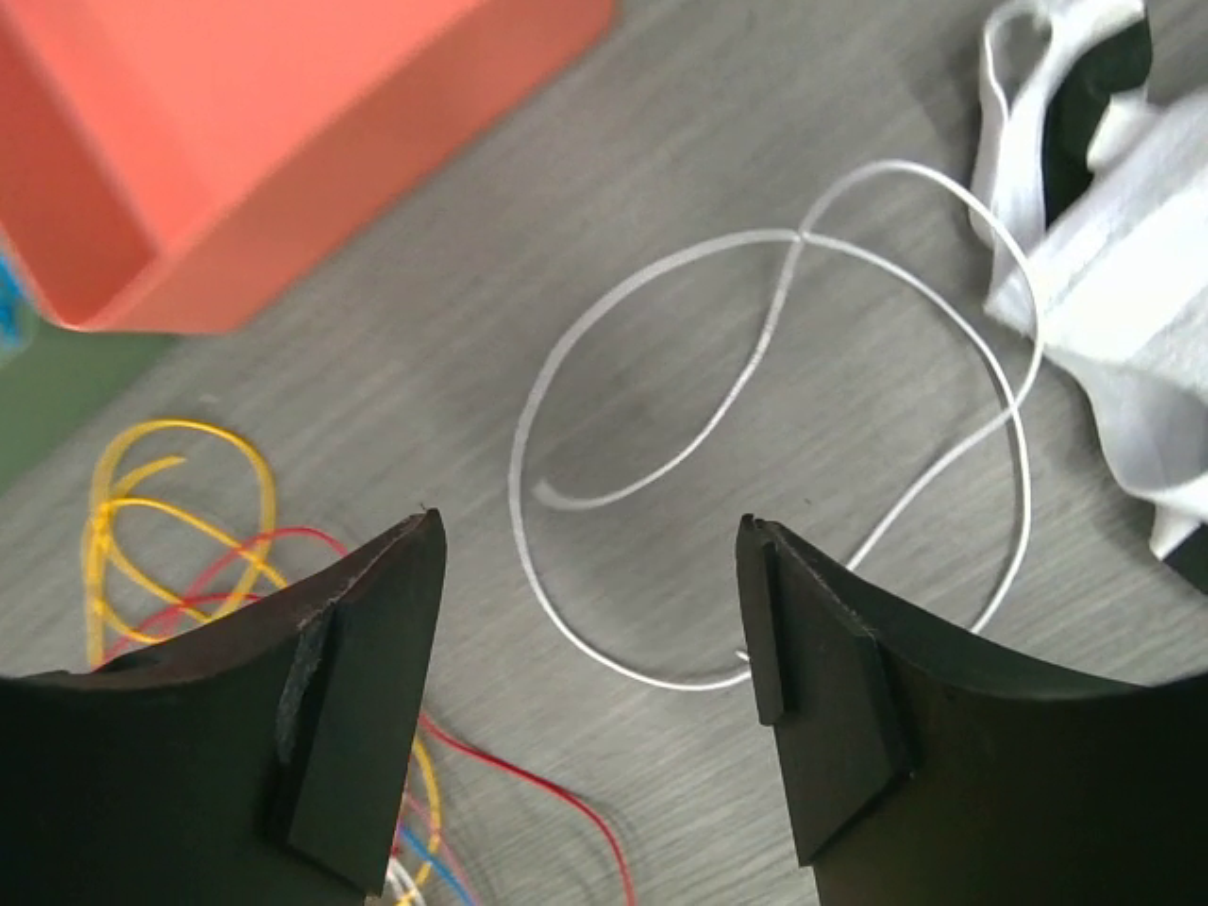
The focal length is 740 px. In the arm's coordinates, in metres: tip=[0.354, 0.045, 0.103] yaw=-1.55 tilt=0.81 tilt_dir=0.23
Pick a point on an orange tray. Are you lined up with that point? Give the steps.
Orange tray: pixel (199, 146)
Where the gripper would land, going straight down: (656, 485)
Gap right in the image ≈ -0.158 m
Gap up in the image ≈ 0.111 m
Image right, in the arm's axes = (cos(yaw), sin(yaw)) = (cos(-1.55), sin(-1.55)) = (0.021, -1.000)
Image up, in the arm's axes = (-sin(yaw), cos(yaw)) = (1.000, 0.021)
Move = gap right × image right + gap up × image up = -0.158 × (0.021, -1.000) + 0.111 × (1.000, 0.021) = (0.108, 0.160) m
New position = tip + move = (0.354, 0.045) + (0.108, 0.160) = (0.462, 0.205) m
Length of the move = √(0.108² + 0.160²) = 0.193 m
Lined up (within 0.02 m)? 0.193 ≥ 0.02, so no
